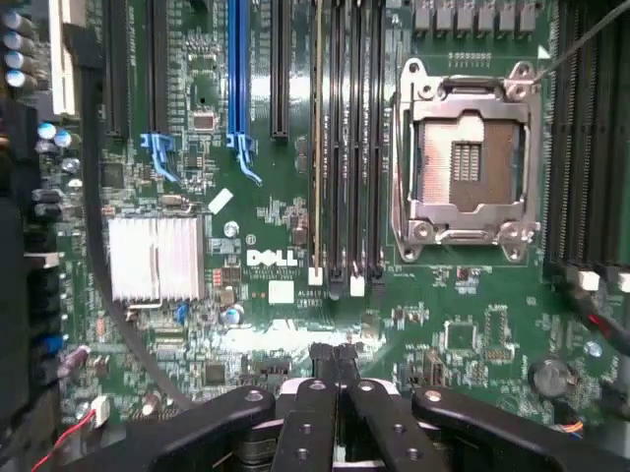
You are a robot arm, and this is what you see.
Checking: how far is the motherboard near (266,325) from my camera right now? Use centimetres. roughly 20.7 cm
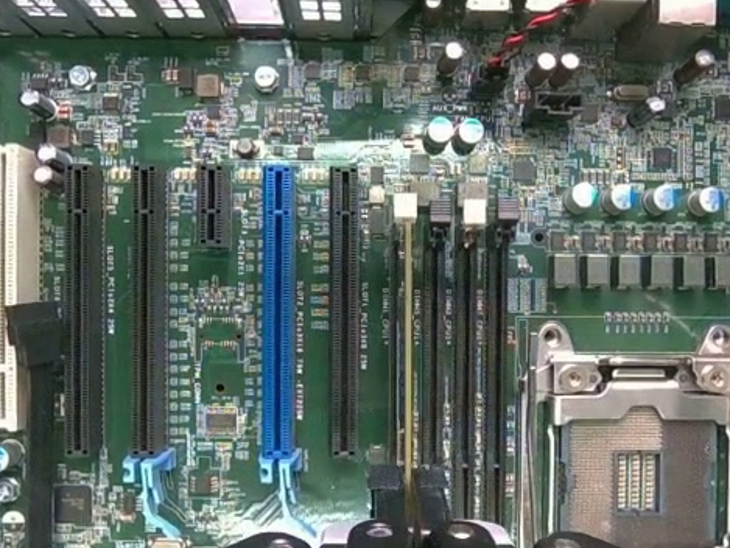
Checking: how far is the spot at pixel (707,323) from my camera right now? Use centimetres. roughly 19.9 cm
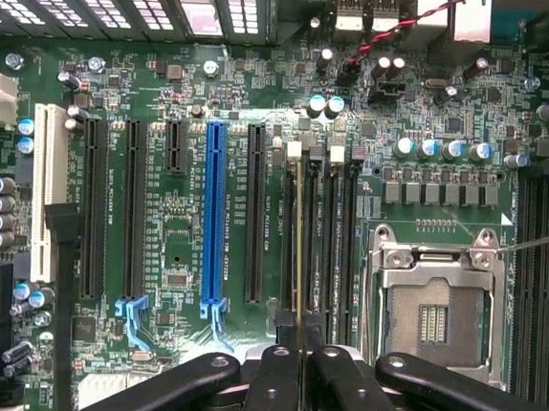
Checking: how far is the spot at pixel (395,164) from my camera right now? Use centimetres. roughly 19.8 cm
